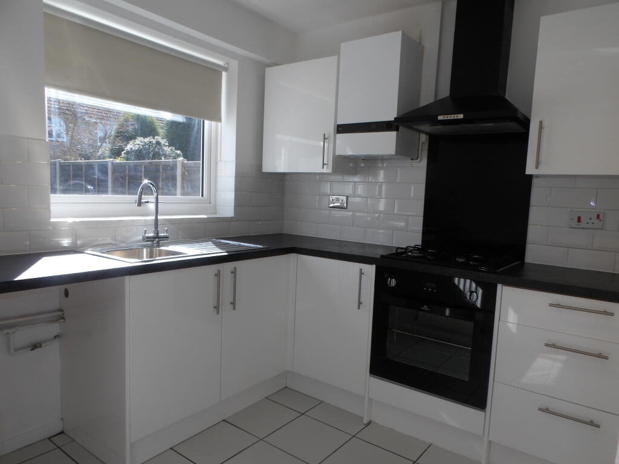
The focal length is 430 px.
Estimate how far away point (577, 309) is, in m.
1.71
